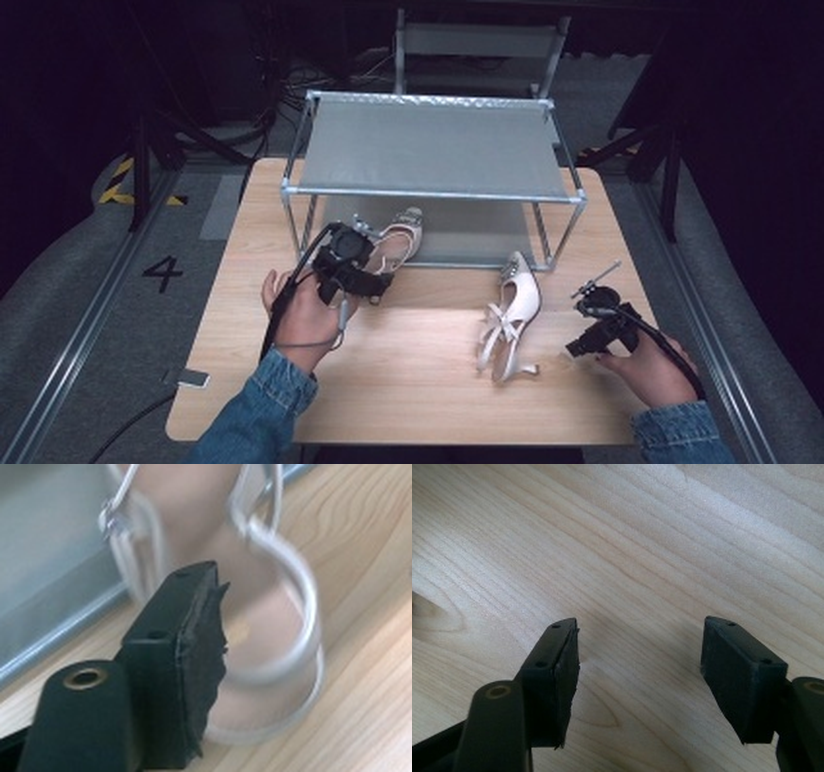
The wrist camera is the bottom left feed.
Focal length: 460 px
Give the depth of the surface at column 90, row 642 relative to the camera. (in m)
0.233 metres from the camera.
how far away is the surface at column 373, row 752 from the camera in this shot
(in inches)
About 7.8 inches.
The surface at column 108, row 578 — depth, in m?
The surface at column 108, row 578 sits about 0.238 metres away.
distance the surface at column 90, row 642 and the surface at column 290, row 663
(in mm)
Looks like 96 millimetres.
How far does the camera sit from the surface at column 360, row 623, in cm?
It's 21.5 centimetres away.
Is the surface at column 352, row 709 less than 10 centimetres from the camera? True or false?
false
